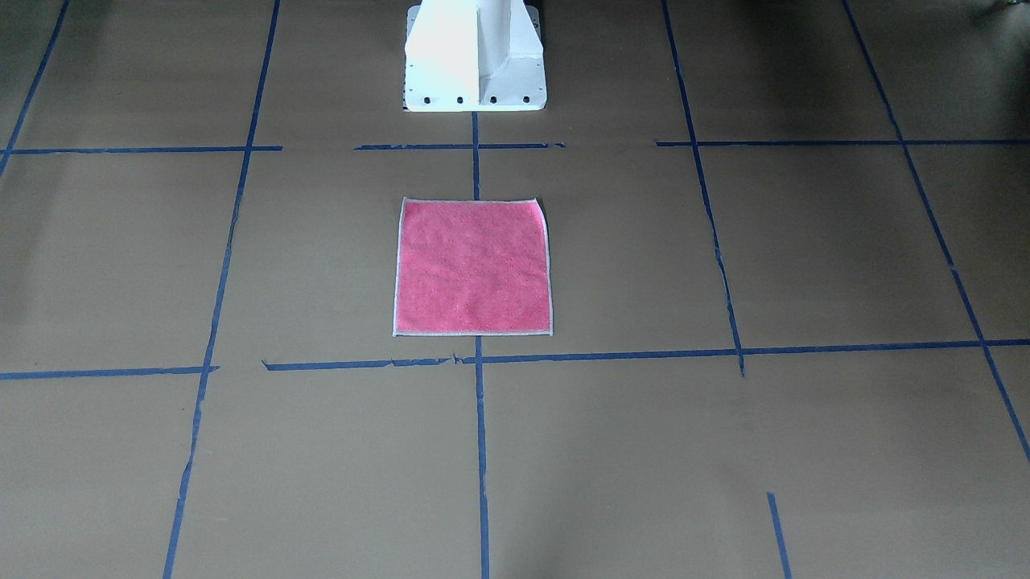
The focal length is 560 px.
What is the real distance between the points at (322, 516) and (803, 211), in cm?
91.0
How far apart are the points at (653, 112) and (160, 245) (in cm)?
88.8
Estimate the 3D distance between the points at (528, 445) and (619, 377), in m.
0.171
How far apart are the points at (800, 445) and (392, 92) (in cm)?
90.8
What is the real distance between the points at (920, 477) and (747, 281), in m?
0.364
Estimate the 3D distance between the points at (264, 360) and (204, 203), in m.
0.309
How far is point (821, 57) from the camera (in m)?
1.132
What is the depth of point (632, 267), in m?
0.913
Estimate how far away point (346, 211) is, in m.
0.933
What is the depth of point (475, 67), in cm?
97.8
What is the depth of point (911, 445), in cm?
81.1
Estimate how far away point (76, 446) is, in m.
0.760
